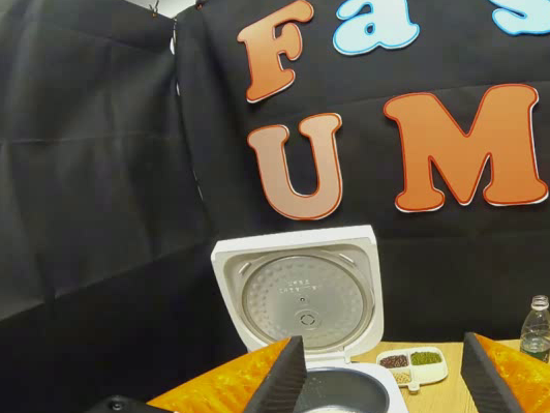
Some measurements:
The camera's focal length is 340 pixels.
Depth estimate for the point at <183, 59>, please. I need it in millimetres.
The depth is 1195 millimetres.
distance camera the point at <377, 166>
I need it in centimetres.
The point at <377, 166> sits about 79.0 centimetres away.
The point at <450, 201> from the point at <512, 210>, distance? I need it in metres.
~0.151 metres
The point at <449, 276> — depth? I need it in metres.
0.710 metres or so.
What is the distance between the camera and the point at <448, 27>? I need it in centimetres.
Roughly 61.5 centimetres from the viewpoint.
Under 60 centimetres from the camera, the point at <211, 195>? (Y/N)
N.
